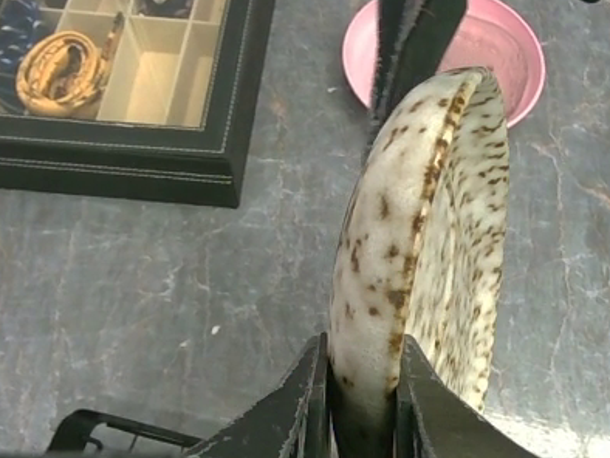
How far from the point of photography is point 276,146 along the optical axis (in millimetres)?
586

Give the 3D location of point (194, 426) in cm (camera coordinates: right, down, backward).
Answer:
(-8.5, 15.3, -46.9)

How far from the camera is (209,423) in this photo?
469 mm

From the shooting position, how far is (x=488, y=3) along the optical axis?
63.3 cm

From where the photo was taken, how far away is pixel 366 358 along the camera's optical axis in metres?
0.110

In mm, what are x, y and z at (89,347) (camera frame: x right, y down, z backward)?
(-172, 96, -501)

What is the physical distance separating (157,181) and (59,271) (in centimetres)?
11.2

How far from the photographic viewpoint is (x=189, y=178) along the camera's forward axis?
0.519 metres

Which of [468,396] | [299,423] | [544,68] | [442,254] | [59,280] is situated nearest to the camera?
[299,423]

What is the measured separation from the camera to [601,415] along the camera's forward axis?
0.457 meters

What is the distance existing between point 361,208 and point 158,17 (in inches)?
21.09

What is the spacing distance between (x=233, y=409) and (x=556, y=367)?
26.6 cm

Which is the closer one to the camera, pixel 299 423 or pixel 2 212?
pixel 299 423

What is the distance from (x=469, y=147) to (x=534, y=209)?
1.359ft

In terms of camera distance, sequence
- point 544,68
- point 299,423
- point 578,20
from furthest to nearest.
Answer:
point 578,20
point 544,68
point 299,423

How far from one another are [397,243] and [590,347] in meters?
0.451

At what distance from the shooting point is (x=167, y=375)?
488 mm

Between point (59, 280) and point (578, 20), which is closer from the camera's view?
point (59, 280)

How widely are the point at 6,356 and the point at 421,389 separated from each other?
0.479 m

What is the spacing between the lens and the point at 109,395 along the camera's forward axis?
483 millimetres

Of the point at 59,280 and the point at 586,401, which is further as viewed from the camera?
the point at 59,280

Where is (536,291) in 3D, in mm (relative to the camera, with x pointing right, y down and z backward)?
(202, 55, -509)

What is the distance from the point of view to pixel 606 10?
661mm
